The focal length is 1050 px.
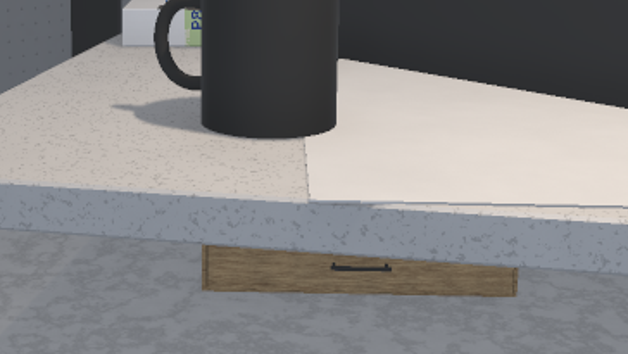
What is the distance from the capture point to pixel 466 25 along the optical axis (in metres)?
0.82

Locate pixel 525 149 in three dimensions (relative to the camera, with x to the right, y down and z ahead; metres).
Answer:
(0.124, -0.017, 0.634)

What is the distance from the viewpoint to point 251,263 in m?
2.58

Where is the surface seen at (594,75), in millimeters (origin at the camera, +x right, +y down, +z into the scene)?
(198, -73, 759)

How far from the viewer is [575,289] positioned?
8.868 feet

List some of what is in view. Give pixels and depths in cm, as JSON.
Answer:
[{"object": "mug", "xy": [261, 52], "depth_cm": 62.7}]

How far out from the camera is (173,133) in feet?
2.15

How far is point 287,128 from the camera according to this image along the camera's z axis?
643 millimetres

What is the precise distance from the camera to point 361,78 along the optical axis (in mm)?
834

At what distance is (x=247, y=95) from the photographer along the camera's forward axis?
636mm

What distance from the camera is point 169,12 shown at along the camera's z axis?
0.68 metres
